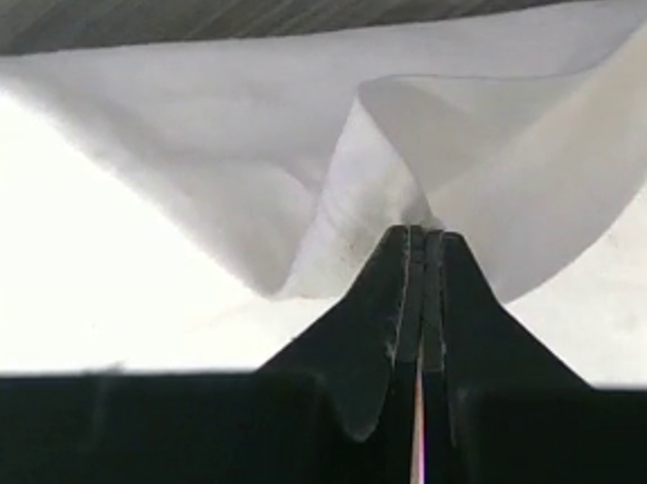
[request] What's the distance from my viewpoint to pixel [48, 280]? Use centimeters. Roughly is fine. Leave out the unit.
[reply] 31
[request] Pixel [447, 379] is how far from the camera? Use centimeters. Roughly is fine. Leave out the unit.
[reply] 8
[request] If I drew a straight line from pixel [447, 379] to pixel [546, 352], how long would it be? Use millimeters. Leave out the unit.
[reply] 13
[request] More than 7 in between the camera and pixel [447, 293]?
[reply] Nope
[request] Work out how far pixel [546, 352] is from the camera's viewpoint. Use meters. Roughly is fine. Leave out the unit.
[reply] 0.09
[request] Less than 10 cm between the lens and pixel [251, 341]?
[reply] Nope
